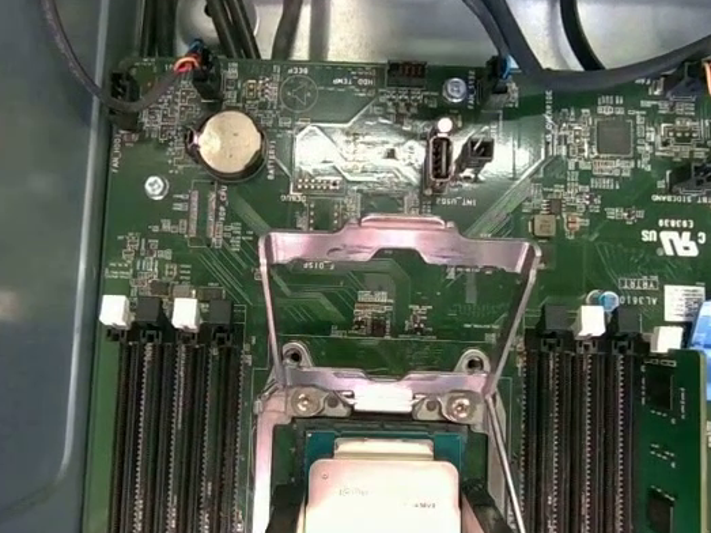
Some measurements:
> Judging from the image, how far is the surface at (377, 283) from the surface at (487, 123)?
From the surface at (377, 283) to the surface at (487, 123) it is 6.3 cm.
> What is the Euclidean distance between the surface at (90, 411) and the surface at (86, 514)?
In the real scene, the surface at (90, 411) and the surface at (86, 514) are separated by 3.1 cm, point to point.
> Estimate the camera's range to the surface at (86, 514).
In this image, the depth of the surface at (86, 514) is roughly 15.9 cm.
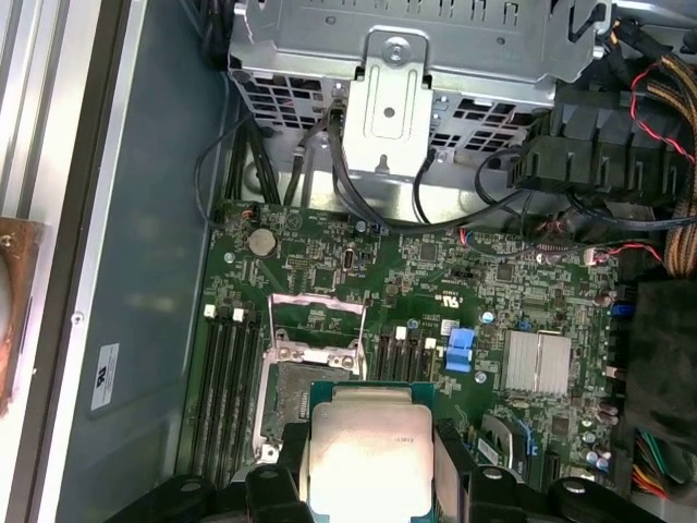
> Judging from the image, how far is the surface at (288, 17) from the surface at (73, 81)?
From the surface at (288, 17) to the surface at (73, 81) it is 22.2 cm.
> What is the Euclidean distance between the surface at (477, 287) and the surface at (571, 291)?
In the real scene, the surface at (477, 287) and the surface at (571, 291) are separated by 7.0 cm, point to point.
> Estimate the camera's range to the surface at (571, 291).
In this image, the depth of the surface at (571, 291) is roughly 31.8 cm.
